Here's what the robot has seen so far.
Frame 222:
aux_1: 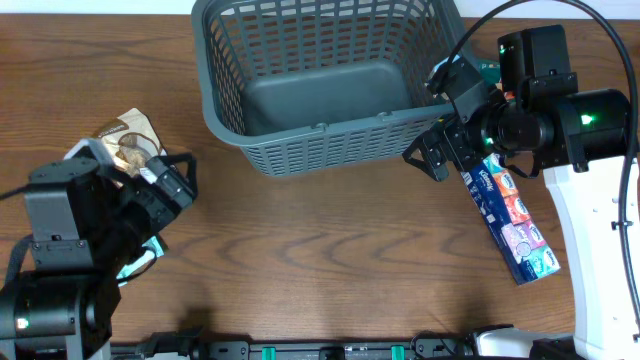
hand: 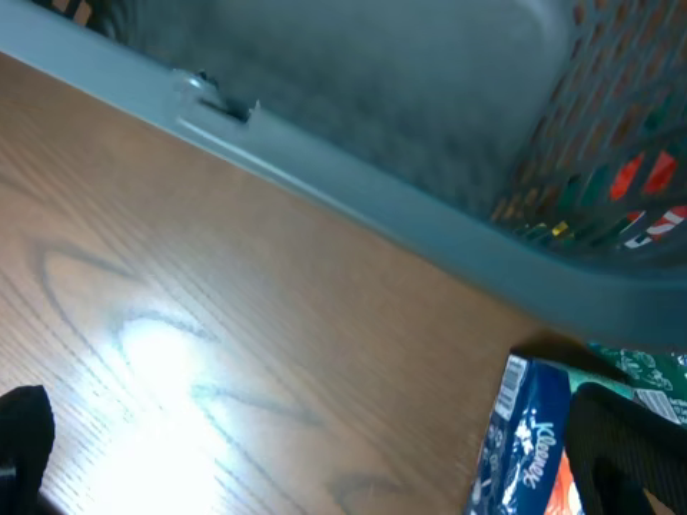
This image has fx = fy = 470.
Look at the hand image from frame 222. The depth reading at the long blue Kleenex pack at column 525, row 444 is 328mm.
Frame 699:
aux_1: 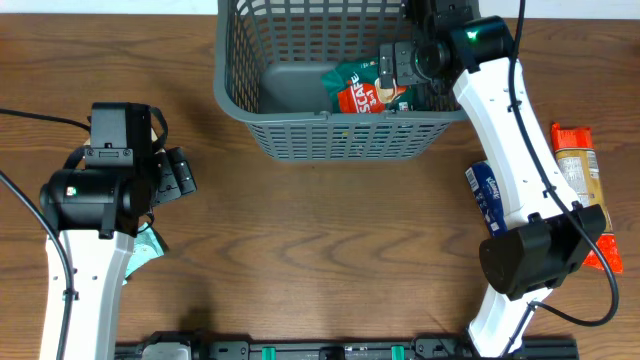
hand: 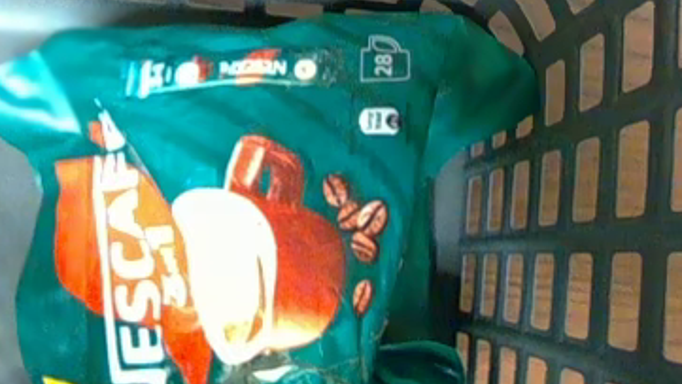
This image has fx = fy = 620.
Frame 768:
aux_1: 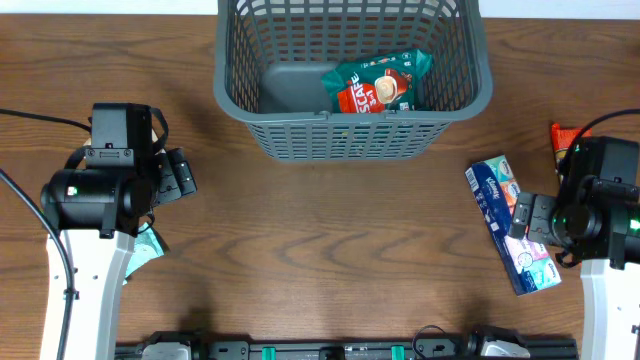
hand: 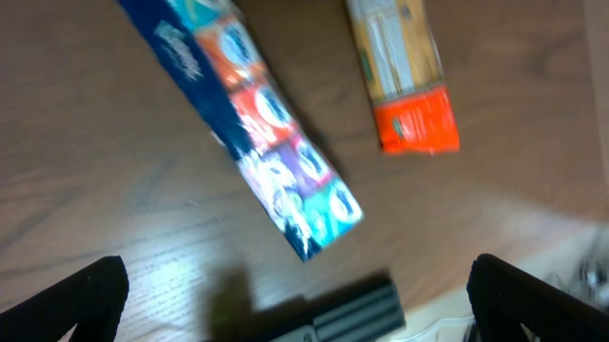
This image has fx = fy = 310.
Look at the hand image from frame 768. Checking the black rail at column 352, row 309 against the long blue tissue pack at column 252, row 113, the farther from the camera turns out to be the black rail.
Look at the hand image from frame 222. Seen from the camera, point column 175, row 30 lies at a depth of 379mm.
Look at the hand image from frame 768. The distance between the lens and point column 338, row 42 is 319mm.
